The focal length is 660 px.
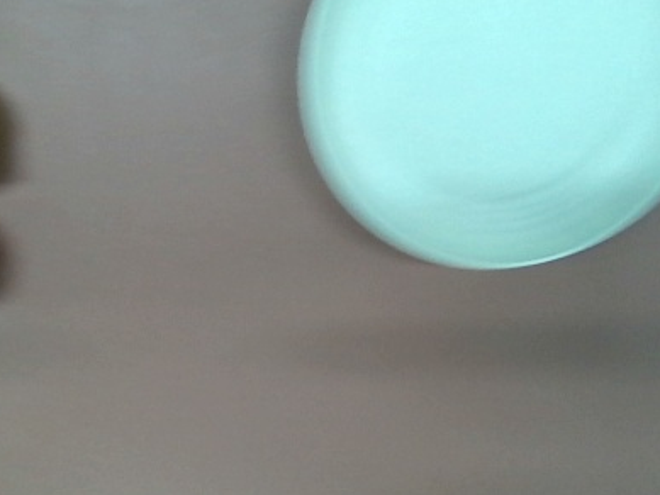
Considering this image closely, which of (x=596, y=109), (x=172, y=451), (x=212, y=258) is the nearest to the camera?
(x=596, y=109)

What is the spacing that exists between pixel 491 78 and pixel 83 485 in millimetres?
416

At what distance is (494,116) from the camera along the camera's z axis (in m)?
0.408

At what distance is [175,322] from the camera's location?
454 mm

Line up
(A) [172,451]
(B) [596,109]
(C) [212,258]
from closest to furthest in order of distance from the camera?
(B) [596,109], (C) [212,258], (A) [172,451]

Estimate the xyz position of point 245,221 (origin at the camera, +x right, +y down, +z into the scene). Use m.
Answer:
(-0.057, -0.017, 0.434)

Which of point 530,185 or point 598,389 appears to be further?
point 598,389

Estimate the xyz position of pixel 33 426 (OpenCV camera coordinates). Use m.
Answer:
(-0.230, 0.138, 0.479)

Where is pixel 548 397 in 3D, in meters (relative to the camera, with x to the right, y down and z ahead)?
(0.147, 0.102, 0.454)

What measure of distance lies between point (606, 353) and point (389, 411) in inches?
5.79

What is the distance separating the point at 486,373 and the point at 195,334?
0.661ft

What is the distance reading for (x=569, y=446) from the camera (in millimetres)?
462

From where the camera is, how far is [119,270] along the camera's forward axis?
447 mm

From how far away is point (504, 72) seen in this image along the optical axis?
40.3cm

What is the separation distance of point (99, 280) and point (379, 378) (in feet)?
0.682

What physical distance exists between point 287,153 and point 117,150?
0.368 ft

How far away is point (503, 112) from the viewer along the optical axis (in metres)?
0.407

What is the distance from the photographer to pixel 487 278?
1.430ft

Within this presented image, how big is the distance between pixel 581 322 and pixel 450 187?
126 mm

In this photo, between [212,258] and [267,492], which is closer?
[212,258]

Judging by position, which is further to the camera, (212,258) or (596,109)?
(212,258)

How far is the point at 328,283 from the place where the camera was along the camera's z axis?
442 millimetres

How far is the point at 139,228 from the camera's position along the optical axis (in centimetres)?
43.8
